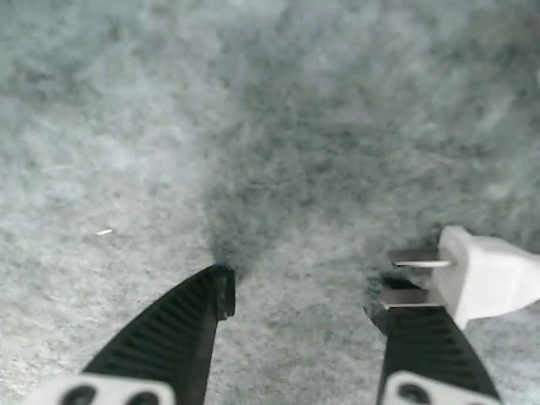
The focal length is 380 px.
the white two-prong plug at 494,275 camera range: 10 cm
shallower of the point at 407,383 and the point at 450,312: The point at 407,383
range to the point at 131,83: 8 cm
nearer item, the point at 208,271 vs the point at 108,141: The point at 108,141
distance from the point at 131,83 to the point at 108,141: 2 cm
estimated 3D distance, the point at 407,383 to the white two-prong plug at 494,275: 4 cm
